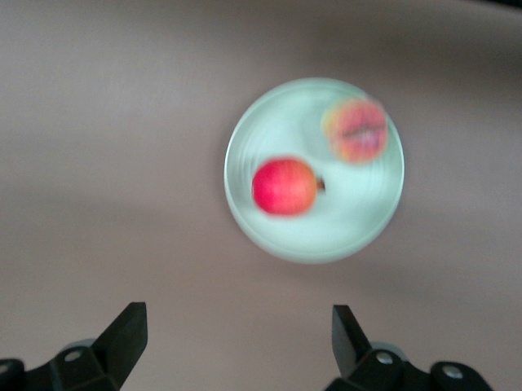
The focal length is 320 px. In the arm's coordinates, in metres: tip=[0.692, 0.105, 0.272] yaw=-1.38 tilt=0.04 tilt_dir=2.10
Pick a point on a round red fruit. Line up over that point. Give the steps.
Round red fruit: pixel (283, 186)
Spot straight below the gripper: (261, 215)
Error right in the picture ≈ 0.028 m
Error up in the picture ≈ 0.045 m
Picture right, in the arm's axes = (cos(yaw), sin(yaw)) = (cos(-1.38), sin(-1.38)) = (0.190, -0.982)
Picture up, in the arm's axes = (-sin(yaw), cos(yaw)) = (0.982, 0.190)
Move = error right × picture right + error up × picture up = 0.028 × (0.190, -0.982) + 0.045 × (0.982, 0.190) = (0.050, -0.019) m
Target = tip + move = (0.692, 0.105) + (0.050, -0.019) = (0.742, 0.086) m
Distance to move = √(0.050² + (-0.019)²) = 0.053 m
Lined up before the move (within 0.02 m)? 0.053 ≥ 0.02, so no
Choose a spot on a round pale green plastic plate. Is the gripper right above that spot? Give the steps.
Round pale green plastic plate: pixel (269, 232)
Spot straight below the gripper: (261, 215)
Error right in the picture ≈ 0.011 m
Error up in the picture ≈ -0.023 m
Picture right, in the arm's axes = (cos(yaw), sin(yaw)) = (cos(-1.38), sin(-1.38)) = (0.190, -0.982)
Picture up, in the arm's axes = (-sin(yaw), cos(yaw)) = (0.982, 0.190)
Move = error right × picture right + error up × picture up = 0.011 × (0.190, -0.982) + (-0.023) × (0.982, 0.190) = (-0.020, -0.015) m
Target = tip + move = (0.692, 0.105) + (-0.020, -0.015) = (0.672, 0.090) m
Distance to move = √((-0.020)² + (-0.015)²) = 0.025 m
Lined up (within 0.02 m)? 0.025 ≥ 0.02, so no
